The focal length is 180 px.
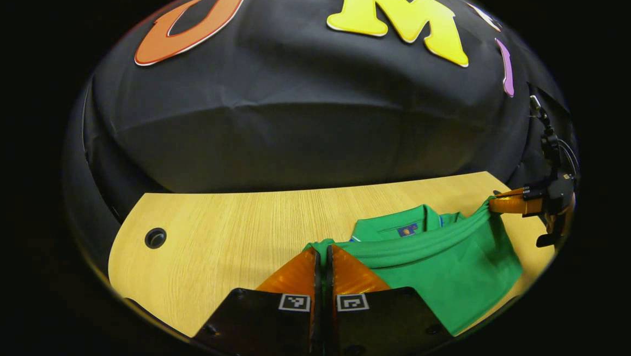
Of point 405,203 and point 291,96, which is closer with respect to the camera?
point 291,96

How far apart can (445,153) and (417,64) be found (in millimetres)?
256

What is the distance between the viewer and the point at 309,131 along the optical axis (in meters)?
0.28

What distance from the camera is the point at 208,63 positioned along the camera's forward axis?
18.2 cm

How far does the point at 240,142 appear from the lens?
0.890 feet

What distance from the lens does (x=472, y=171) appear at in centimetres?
40.8

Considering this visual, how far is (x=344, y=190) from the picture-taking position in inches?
13.16

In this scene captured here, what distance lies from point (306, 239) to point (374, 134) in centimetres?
23.3

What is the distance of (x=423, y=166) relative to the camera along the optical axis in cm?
35.9

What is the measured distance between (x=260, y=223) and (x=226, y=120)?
0.19m

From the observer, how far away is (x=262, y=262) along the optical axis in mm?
191

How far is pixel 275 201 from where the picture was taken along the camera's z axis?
299 mm

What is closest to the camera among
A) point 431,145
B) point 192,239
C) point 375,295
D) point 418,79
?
point 375,295

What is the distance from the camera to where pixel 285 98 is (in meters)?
0.24

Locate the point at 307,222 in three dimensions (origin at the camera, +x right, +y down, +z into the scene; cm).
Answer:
(-1.3, 7.7, 26.0)

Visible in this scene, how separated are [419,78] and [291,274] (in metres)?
0.37

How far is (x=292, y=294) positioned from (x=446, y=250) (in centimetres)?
23.4

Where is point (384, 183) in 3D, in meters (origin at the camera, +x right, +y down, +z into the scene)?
(0.156, 0.014, 0.370)

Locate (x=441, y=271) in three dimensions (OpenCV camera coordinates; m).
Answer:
(0.163, 0.142, 0.153)

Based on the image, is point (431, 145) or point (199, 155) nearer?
point (199, 155)

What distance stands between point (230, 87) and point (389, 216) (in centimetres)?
34.8

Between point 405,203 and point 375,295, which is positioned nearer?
point 375,295

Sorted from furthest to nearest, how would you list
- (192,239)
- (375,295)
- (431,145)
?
(431,145)
(192,239)
(375,295)
